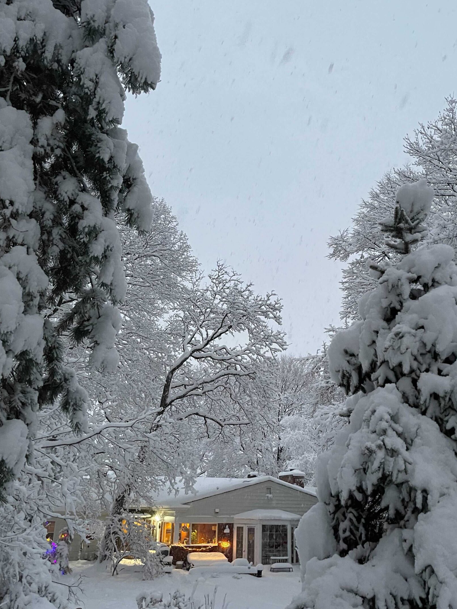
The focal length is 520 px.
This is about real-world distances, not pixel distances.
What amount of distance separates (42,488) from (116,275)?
4666mm

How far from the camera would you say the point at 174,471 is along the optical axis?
17686 mm

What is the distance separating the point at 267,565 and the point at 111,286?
21286 millimetres

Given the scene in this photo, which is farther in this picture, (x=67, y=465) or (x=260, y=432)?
(x=260, y=432)

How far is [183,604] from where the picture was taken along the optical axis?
9877 millimetres

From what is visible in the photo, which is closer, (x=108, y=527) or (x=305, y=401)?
(x=108, y=527)

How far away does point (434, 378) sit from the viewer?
9.72 feet

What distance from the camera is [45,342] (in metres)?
4.51

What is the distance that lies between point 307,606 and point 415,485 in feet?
3.02

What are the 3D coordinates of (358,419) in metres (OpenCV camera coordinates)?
(0.82, 0.72, 3.26)

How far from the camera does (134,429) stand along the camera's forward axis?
32.8 feet

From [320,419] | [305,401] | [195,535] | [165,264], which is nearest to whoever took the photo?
[320,419]

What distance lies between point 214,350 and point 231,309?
5.42ft

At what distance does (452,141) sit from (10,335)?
37.6ft

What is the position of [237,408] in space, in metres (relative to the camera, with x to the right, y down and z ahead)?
(0.35, 4.17, 20.80)

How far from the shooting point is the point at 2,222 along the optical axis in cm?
441

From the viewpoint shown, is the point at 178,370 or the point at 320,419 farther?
the point at 178,370

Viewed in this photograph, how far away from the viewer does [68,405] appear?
4.87 meters

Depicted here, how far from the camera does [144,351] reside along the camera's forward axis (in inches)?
743

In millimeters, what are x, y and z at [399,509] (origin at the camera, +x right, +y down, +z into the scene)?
(978, 1170, 2936)

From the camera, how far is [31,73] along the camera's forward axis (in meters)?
4.85

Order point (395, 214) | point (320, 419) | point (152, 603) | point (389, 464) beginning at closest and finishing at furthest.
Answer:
point (389, 464)
point (395, 214)
point (152, 603)
point (320, 419)

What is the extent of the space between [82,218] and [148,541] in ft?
50.5
